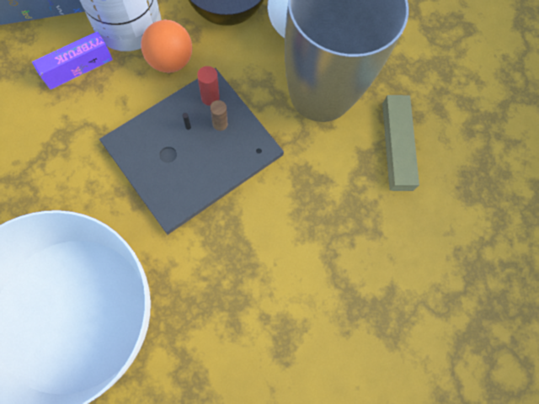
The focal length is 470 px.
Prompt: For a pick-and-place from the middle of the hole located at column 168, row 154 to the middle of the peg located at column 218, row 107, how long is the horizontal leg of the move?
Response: around 4.7 centimeters

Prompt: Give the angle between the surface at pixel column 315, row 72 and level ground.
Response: around 88 degrees

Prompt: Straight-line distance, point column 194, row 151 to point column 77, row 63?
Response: around 11.8 centimeters

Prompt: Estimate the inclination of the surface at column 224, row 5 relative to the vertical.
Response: around 90 degrees

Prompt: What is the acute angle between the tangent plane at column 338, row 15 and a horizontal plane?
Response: around 85 degrees

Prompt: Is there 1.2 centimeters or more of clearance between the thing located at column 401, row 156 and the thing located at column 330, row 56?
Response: yep

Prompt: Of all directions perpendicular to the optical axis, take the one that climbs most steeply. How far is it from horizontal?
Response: around 17 degrees

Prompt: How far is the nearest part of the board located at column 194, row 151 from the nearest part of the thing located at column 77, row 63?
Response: around 5.9 centimeters

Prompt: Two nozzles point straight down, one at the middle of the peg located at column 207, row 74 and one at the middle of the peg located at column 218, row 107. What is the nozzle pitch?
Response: around 2.5 centimeters

